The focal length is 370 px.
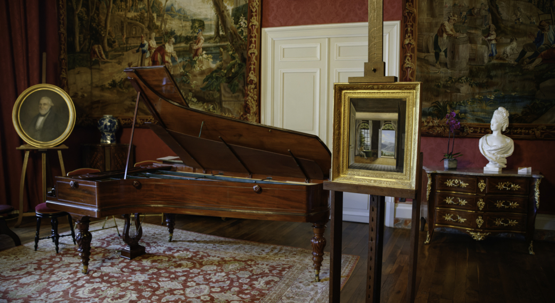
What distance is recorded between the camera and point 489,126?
176 inches

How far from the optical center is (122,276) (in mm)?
3166

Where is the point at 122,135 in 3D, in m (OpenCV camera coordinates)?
(-2.57, -0.26, 6.07)

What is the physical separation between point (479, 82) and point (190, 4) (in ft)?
13.6

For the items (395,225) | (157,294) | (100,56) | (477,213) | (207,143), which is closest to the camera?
(157,294)

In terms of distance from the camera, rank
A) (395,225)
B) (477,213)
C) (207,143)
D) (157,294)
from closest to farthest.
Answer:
(157,294), (207,143), (477,213), (395,225)

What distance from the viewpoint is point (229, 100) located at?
17.9 ft

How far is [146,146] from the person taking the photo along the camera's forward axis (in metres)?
6.02

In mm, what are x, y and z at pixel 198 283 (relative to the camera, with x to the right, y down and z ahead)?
(-655, 1098, 3045)

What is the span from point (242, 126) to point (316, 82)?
2359 mm

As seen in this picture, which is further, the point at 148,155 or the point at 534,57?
the point at 148,155

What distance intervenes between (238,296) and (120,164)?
3.66m

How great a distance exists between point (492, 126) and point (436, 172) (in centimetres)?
83

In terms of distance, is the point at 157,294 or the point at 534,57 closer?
the point at 157,294

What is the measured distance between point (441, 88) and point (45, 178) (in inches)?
206

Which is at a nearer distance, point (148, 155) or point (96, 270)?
point (96, 270)

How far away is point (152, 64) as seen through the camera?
5758 mm

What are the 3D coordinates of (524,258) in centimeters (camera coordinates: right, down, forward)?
(251, 109, 372)

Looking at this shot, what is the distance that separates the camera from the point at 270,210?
116 inches

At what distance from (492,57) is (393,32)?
1.20m

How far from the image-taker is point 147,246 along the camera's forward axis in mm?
3975

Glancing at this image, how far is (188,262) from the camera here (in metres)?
3.51

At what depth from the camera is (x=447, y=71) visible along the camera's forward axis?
4559mm
